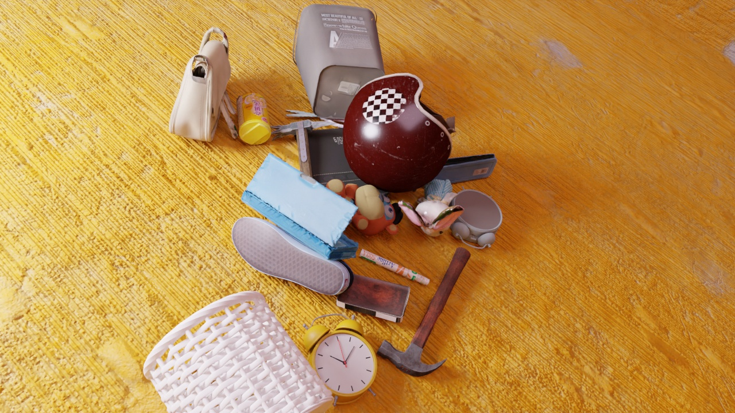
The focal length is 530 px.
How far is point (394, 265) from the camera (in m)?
1.024
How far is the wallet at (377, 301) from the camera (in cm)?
95.8
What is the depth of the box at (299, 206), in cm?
95.7
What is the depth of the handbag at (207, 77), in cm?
110.0
